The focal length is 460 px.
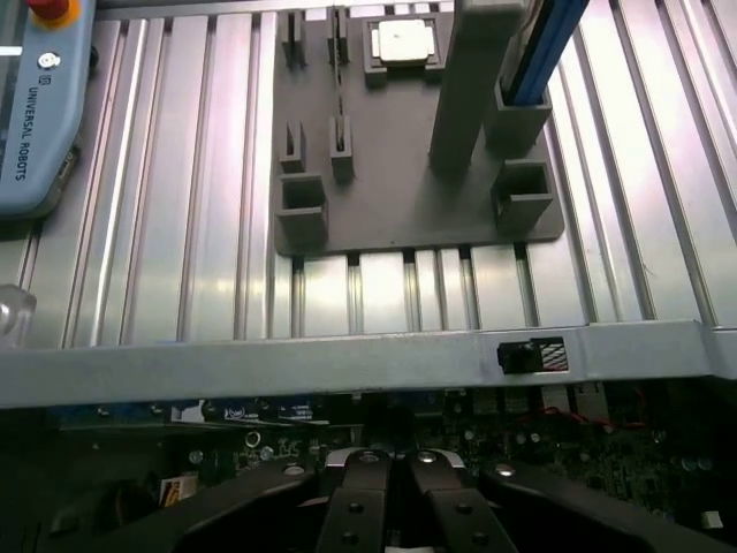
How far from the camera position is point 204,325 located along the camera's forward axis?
0.31m

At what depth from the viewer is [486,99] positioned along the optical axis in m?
0.27

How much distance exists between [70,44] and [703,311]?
514 millimetres

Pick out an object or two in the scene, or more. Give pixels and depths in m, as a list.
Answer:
- teach pendant (35, 115): 0.337 m

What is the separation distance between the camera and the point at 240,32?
398 mm

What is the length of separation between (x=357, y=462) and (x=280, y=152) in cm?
25.7

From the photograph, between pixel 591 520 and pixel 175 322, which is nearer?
pixel 591 520

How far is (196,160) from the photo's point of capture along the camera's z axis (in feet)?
1.17

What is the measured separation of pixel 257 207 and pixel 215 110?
100mm

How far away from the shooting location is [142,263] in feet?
1.08

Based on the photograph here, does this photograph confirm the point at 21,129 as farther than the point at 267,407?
Yes

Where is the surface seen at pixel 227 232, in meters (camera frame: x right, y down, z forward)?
(-0.104, -0.037, 0.335)

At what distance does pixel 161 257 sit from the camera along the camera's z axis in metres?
0.33

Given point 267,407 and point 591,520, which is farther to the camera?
point 267,407

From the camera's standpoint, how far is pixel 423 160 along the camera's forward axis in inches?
13.47

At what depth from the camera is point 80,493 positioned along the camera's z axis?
189 millimetres

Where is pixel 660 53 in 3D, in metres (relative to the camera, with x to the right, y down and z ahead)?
(0.248, -0.194, 0.380)

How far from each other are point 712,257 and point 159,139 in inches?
16.76
